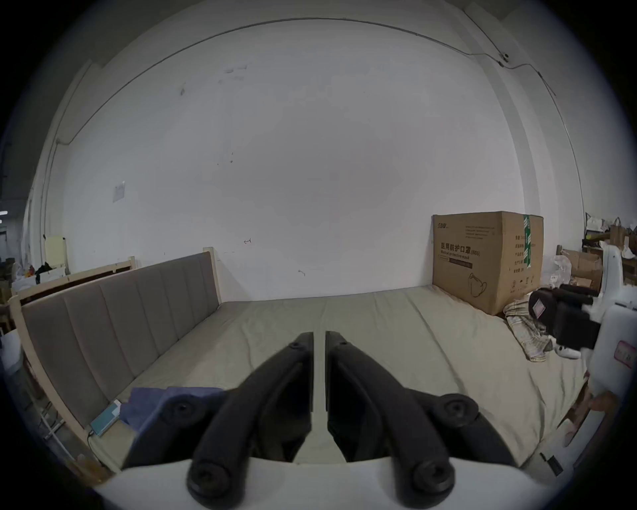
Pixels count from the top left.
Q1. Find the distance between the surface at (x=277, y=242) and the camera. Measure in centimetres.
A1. Approximately 114.6 cm.

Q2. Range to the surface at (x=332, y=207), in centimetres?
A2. Roughly 112.6 cm from the viewpoint.

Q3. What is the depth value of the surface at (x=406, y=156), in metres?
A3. 1.083 m or so.

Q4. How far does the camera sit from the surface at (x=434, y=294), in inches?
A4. That's 39.6 in.

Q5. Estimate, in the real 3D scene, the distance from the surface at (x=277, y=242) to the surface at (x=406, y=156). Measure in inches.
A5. I get 40.9 in.

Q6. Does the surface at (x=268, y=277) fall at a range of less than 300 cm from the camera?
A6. Yes

